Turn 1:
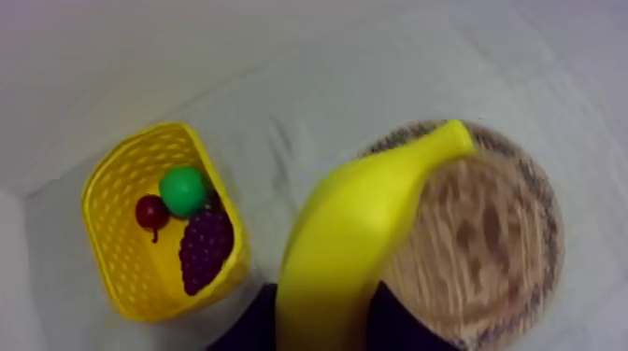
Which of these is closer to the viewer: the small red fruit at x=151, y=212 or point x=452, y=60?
The small red fruit at x=151, y=212.
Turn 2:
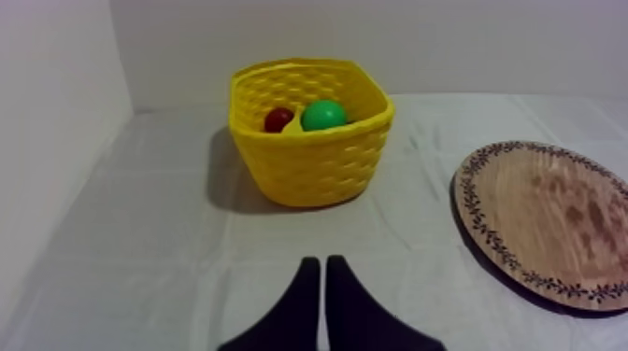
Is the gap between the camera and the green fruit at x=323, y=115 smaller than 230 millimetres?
No.
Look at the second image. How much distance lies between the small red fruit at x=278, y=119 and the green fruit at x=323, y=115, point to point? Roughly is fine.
66 millimetres.
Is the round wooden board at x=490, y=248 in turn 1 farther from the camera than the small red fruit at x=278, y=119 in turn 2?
No.
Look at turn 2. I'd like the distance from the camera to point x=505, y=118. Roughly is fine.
573 millimetres.
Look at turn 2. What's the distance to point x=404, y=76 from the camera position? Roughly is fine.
656 millimetres.
